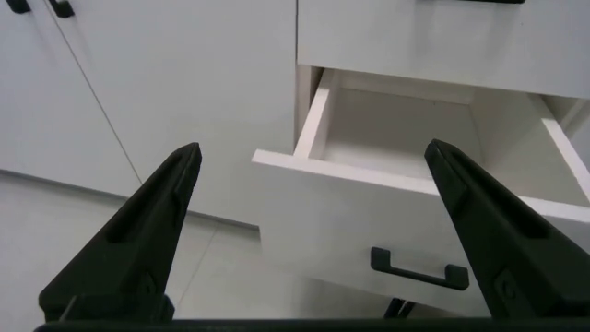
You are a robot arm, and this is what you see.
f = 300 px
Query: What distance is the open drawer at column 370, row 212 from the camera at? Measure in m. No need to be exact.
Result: approx. 0.30 m
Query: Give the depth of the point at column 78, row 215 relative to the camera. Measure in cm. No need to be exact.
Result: approx. 85 cm
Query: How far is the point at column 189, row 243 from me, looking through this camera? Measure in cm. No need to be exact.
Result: approx. 79 cm
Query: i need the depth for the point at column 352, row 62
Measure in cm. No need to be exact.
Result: approx. 41 cm
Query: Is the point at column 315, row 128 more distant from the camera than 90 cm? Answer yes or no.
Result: no
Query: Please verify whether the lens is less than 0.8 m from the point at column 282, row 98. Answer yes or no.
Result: yes
